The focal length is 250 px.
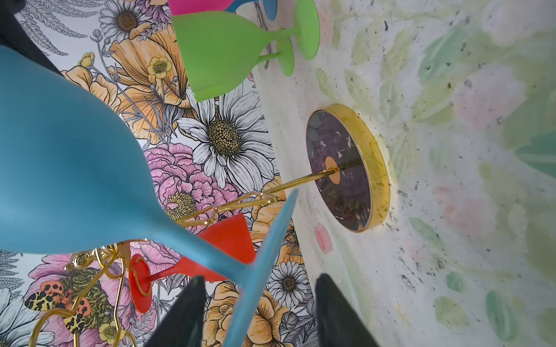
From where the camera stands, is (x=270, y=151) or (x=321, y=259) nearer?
(x=321, y=259)

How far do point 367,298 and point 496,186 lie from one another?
291 mm

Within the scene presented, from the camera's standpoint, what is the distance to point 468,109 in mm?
164

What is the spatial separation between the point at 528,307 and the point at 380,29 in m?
0.21

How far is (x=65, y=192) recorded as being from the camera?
8.8 centimetres

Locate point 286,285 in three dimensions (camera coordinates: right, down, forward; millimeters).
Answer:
(20, 308, 771)

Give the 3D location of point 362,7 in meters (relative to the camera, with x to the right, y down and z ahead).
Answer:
(0.075, -0.140, 0.215)

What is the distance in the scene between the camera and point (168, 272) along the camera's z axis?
359 mm

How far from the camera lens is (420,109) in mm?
197

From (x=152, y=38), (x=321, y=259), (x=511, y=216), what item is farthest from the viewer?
(x=152, y=38)

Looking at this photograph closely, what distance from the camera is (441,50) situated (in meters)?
0.17

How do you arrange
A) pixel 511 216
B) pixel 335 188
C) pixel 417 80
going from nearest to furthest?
pixel 511 216
pixel 417 80
pixel 335 188

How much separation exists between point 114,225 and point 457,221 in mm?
227

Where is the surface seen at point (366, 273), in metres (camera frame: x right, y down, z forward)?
(0.124, 0.132, 0.378)

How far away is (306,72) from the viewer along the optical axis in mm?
362

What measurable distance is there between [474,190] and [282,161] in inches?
19.31

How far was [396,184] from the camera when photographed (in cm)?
25.2

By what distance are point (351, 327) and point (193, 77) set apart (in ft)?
0.88

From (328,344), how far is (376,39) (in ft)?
0.71

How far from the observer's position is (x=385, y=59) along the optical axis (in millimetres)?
213

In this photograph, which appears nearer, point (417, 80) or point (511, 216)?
point (511, 216)

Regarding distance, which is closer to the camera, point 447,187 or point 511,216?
point 511,216

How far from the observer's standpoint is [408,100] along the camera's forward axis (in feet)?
0.67
